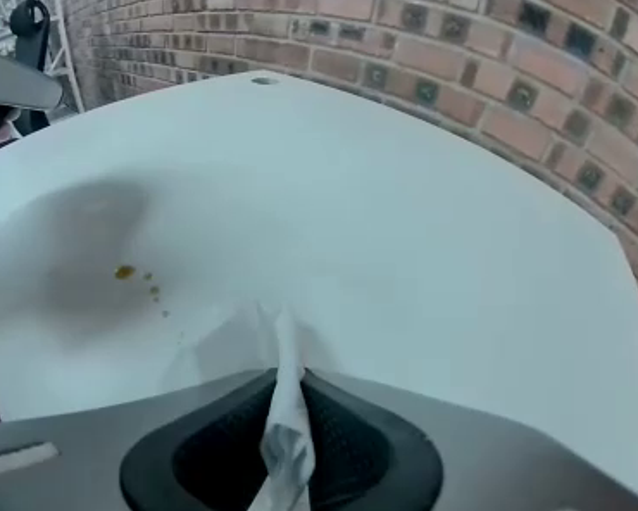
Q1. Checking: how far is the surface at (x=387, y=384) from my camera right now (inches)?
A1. 4.8

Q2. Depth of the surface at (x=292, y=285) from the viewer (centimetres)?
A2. 14.9

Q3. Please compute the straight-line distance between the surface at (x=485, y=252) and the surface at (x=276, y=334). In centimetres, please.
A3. 18.3

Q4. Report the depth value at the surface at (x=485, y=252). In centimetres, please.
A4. 20.4

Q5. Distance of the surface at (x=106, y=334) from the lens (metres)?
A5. 0.105

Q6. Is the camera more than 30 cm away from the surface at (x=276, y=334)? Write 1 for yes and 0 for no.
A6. 0

